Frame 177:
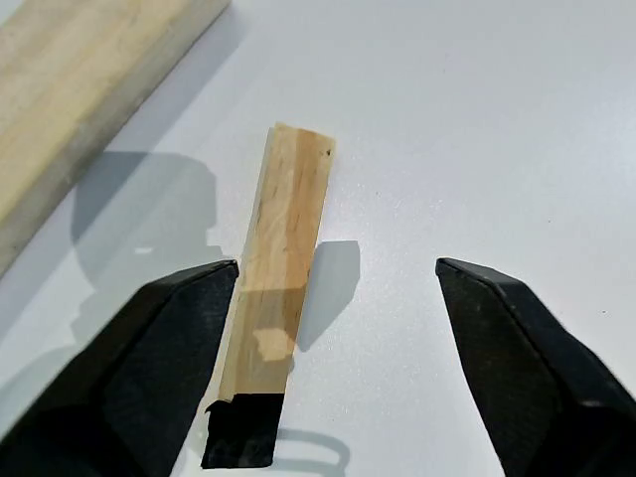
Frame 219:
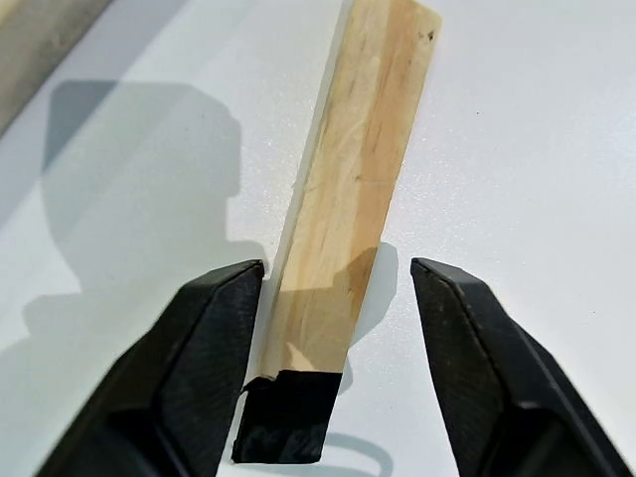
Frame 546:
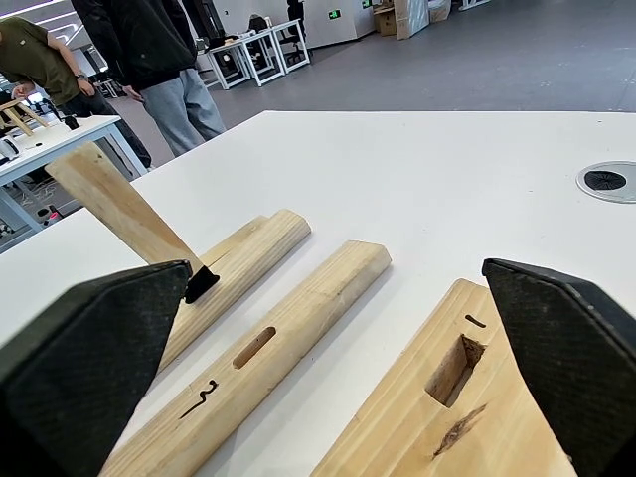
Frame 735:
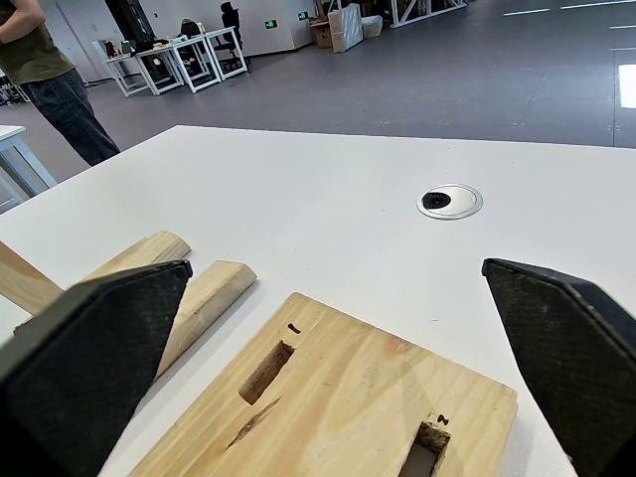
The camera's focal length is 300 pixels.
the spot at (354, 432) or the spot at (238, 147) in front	spot at (354, 432)
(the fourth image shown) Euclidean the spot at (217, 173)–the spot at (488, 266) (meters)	0.444
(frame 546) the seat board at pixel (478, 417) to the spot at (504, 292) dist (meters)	0.070
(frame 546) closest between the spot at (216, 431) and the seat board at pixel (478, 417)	seat board at pixel (478, 417)
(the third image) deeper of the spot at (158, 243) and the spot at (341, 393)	spot at (158, 243)
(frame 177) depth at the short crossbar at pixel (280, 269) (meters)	0.121
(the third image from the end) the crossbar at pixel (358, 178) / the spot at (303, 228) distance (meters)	0.024
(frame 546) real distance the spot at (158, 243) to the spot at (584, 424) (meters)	0.229
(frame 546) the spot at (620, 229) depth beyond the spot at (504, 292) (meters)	0.118
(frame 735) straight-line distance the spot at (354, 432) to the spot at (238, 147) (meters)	0.493
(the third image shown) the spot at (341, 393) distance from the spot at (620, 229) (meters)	0.215
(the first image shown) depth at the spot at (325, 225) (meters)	0.132
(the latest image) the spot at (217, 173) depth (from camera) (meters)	0.460
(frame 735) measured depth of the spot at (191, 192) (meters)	0.433
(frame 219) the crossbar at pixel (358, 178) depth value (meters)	0.099
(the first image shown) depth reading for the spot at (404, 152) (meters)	0.140
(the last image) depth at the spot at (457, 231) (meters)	0.252
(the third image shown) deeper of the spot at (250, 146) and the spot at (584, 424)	spot at (250, 146)
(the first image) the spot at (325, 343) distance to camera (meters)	0.132
